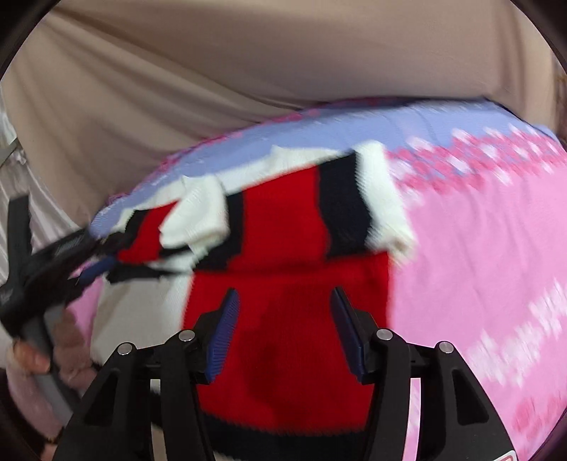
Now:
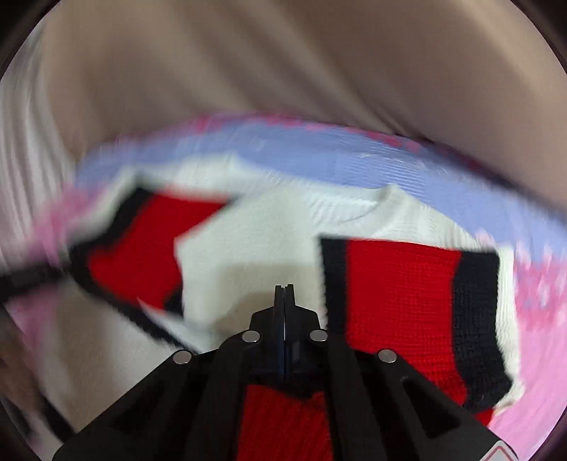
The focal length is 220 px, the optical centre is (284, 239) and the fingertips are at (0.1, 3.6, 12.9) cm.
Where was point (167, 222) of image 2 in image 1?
[154, 220]
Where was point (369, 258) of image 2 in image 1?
[255, 194]
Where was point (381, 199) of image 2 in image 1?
[268, 158]
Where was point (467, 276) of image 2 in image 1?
[326, 176]
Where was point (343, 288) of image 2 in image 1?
[240, 214]
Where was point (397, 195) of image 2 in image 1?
[275, 152]
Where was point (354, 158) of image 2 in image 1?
[260, 142]
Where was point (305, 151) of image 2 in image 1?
[228, 153]
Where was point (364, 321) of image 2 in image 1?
[257, 232]
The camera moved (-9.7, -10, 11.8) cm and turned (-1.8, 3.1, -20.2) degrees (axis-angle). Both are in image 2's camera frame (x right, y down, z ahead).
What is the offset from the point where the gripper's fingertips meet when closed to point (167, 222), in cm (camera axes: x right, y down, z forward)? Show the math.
Match in image 1: (154, 220)
Lens distortion: too large to triangulate
Depth by eye: about 21.4 cm
Right of the camera: about -12.6 cm
Down from the camera: about -1.8 cm
From the fingertips = (right, down, depth) - fingertips = (-12.6, -1.8, 21.4) - (0.1, 3.6, 12.9) = (-12.7, -5.4, 8.5) cm
Would the fingertips close on that exact spot? no
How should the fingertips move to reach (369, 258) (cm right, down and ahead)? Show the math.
Match in image 1: (255, 194)
Lens distortion: small
With the camera's turn undone = (255, 194) rotated by (1.8, -3.1, 20.2) degrees = (262, 177)
Parallax in x = 262 - 369 = -107 px
Pixels from centre = 262 - 284 = -22 px
Depth = (focal length * move right - pixels from centre * move ahead) / parallax = (220 * (-9.7) - (-22) * 11.8) / (-107) = (-2134 - (-259.6)) / (-107) = -1874.4 / (-107) = 17.5 cm
Right of the camera: about 7.2 cm
Down from the camera: about 1.6 cm
From the fingertips = (right, down, depth) - fingertips = (7.2, 1.6, 17.5) - (0.1, 3.6, 12.9) = (7.1, -2.0, 4.6) cm
Would the fingertips close on that exact spot? no
